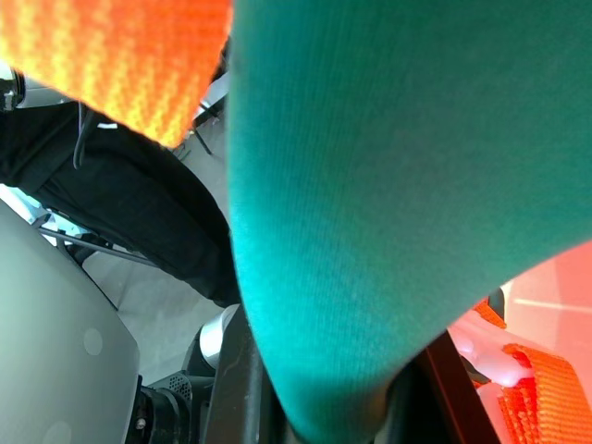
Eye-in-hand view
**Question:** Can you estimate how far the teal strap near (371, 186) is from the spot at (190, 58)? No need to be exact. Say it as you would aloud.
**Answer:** Twenty-eight millimetres.

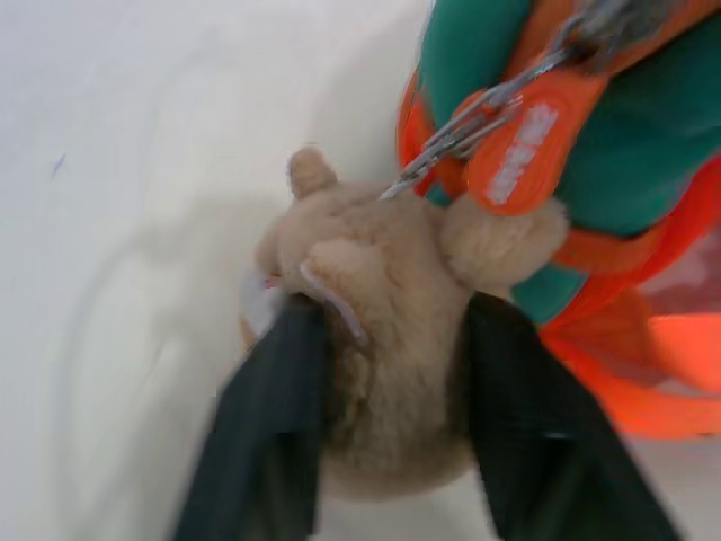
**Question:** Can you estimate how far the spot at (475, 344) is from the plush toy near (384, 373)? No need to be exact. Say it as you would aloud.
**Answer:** Sixteen millimetres.

